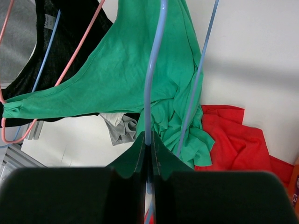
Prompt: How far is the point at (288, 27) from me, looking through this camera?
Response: 0.432 m

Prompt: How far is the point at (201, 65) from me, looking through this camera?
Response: 0.365 m

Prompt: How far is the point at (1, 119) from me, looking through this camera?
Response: 0.263 m

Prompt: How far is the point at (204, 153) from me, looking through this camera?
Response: 0.421 m

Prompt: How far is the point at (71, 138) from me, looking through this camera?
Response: 0.620 m

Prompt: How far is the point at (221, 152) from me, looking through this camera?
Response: 0.425 m

